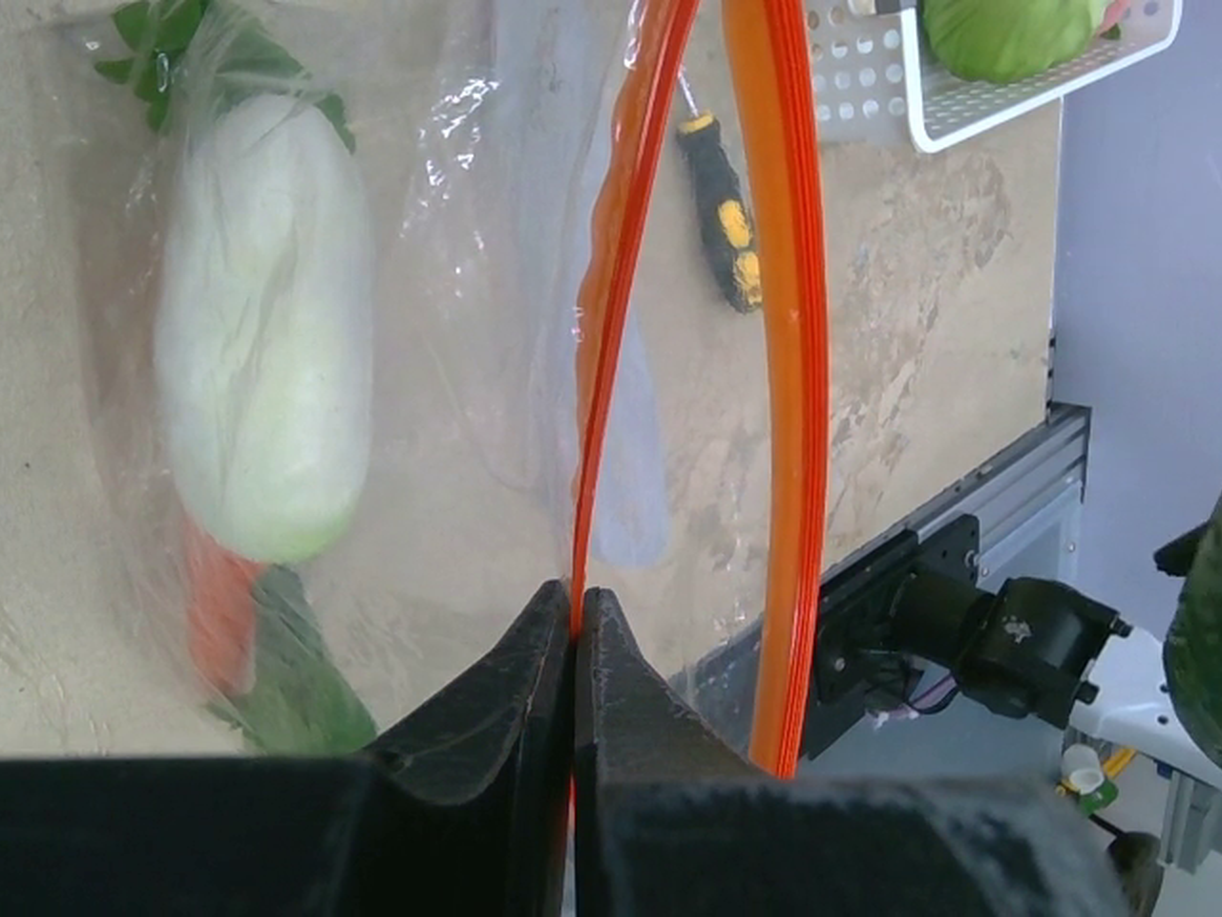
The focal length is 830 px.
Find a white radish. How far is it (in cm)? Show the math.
Location: (270, 249)
Opposite edges: (260, 560), (267, 96)
Size in pixels = √((267 − 260)² + (560 − 96)²) = 464 px
True size ≈ 12.6 cm
Depth = focal length × true size / size in pixels = 830 × 12.6 / 464 = 22.5 cm
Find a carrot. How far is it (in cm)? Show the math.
Location: (237, 631)
Opposite edges: (188, 609), (256, 609)
Size in pixels = 256 − 188 = 68 px
True size ≈ 2.5 cm
Depth = focal length × true size / size in pixels = 830 × 2.5 / 68 = 30.5 cm
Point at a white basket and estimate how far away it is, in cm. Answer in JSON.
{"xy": [888, 100], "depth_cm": 39.1}
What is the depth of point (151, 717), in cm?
31.5
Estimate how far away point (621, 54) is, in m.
0.37
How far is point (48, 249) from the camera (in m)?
0.26
